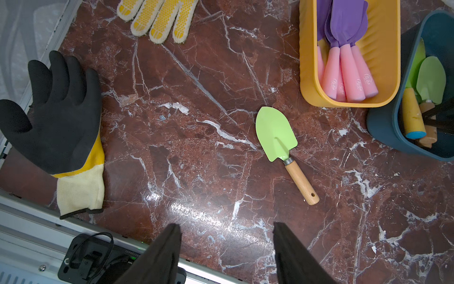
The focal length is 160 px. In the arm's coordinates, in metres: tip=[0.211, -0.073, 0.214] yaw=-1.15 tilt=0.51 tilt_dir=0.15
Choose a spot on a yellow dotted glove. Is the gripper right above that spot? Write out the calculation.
Yellow dotted glove: pixel (169, 9)
Where the gripper would land: (209, 172)
Error right in the picture ≈ -0.072 m
Error up in the picture ≈ 0.278 m
Picture right, in the arm's axes = (cos(yaw), sin(yaw)) = (cos(-1.15), sin(-1.15)) = (0.408, -0.913)
Picture up, in the arm's axes = (-sin(yaw), cos(yaw)) = (0.913, 0.408)
Move = error right × picture right + error up × picture up = -0.072 × (0.408, -0.913) + 0.278 × (0.913, 0.408) = (0.224, 0.179) m
Target = tip + move = (0.211, -0.073) + (0.224, 0.179) = (0.435, 0.106) m
Length of the move = √(0.224² + 0.179²) = 0.287 m
Lined up (within 0.02 m)? 0.287 ≥ 0.02, so no
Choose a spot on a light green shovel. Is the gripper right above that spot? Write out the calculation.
Light green shovel: pixel (275, 132)
Where the gripper would land: (209, 172)
Error right in the picture ≈ 0.128 m
Error up in the picture ≈ 0.070 m
Picture right, in the arm's axes = (cos(yaw), sin(yaw)) = (cos(-1.15), sin(-1.15)) = (0.408, -0.913)
Picture up, in the arm's axes = (-sin(yaw), cos(yaw)) = (0.913, 0.408)
Move = error right × picture right + error up × picture up = 0.128 × (0.408, -0.913) + 0.070 × (0.913, 0.408) = (0.116, -0.088) m
Target = tip + move = (0.211, -0.073) + (0.116, -0.088) = (0.327, -0.161) m
Length of the move = √(0.116² + (-0.088)²) = 0.146 m
Lined up (within 0.02 m)? 0.146 ≥ 0.02, so no
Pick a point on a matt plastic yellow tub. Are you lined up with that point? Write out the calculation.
Matt plastic yellow tub: pixel (379, 44)
Where the gripper would land: (209, 172)
Error right in the picture ≈ 0.325 m
Error up in the picture ≈ 0.228 m
Picture right, in the arm's axes = (cos(yaw), sin(yaw)) = (cos(-1.15), sin(-1.15)) = (0.408, -0.913)
Picture up, in the arm's axes = (-sin(yaw), cos(yaw)) = (0.913, 0.408)
Move = error right × picture right + error up × picture up = 0.325 × (0.408, -0.913) + 0.228 × (0.913, 0.408) = (0.341, -0.204) m
Target = tip + move = (0.211, -0.073) + (0.341, -0.204) = (0.552, -0.277) m
Length of the move = √(0.341² + (-0.204)²) = 0.397 m
Lined up (within 0.02 m)? 0.397 ≥ 0.02, so no
